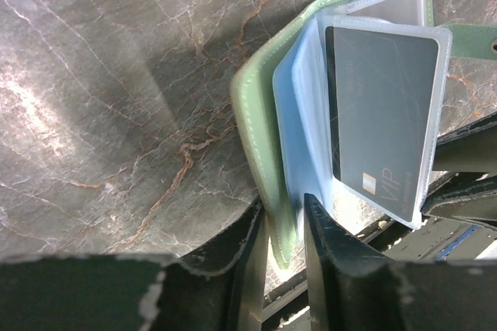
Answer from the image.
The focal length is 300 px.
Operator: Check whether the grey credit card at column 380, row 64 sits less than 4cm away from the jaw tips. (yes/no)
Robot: no
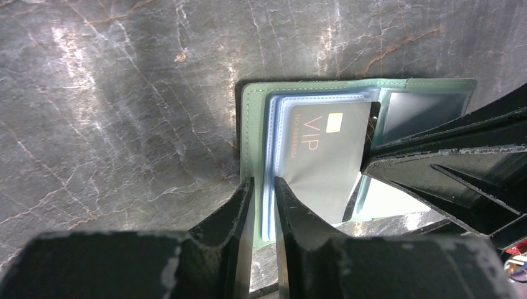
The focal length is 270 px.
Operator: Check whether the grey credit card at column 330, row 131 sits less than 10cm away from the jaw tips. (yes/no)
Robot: yes
